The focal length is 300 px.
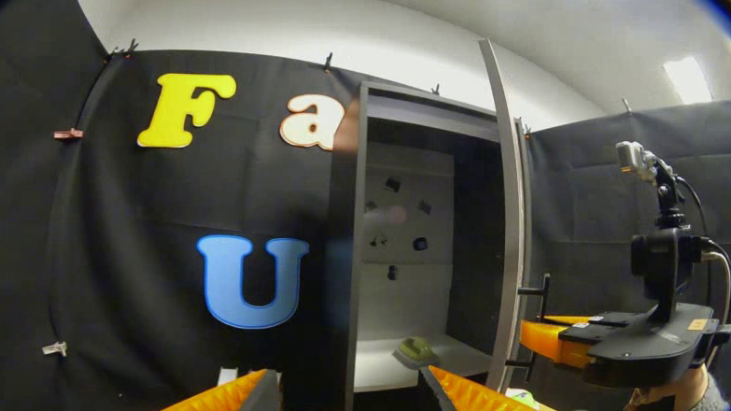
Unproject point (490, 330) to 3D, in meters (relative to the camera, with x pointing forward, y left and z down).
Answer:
(0.647, -0.324, 0.347)

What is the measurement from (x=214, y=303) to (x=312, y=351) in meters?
0.358

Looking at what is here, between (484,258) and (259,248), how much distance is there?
0.640 metres

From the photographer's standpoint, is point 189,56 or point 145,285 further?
point 189,56

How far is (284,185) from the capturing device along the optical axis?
899mm

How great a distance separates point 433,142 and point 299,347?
805mm

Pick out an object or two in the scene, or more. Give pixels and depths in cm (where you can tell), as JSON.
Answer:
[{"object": "white shelf", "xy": [386, 374], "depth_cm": 52.5}, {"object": "handle", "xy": [543, 294]}, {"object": "tall dark cabinet", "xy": [349, 265], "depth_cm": 49.8}]

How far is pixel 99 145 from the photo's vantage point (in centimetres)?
63.9

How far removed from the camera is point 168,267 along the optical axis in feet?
2.335

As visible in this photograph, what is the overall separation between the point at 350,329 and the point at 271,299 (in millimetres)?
454

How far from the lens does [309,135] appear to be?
96.2 cm

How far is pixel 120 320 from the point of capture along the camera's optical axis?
0.599 meters

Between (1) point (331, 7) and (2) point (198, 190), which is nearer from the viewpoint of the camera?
(2) point (198, 190)

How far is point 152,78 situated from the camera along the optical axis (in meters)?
0.755

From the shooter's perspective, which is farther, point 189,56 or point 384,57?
point 384,57

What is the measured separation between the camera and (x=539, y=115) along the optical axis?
5.803 feet

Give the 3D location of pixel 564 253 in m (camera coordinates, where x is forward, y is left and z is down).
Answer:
(1.210, -0.976, 0.236)

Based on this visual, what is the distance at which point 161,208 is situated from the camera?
0.731m
